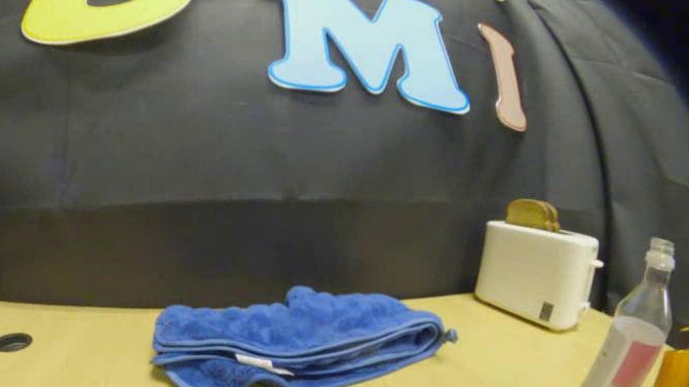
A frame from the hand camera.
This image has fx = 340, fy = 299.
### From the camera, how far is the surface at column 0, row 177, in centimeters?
28.5 cm

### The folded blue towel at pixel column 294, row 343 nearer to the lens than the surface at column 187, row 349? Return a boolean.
False

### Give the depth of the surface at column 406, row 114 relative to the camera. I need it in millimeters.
545 mm

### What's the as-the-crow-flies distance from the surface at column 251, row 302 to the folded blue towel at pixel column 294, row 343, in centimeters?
18.0 cm

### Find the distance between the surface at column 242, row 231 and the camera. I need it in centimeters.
44.8 cm

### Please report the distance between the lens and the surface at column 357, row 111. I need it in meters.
0.516 m

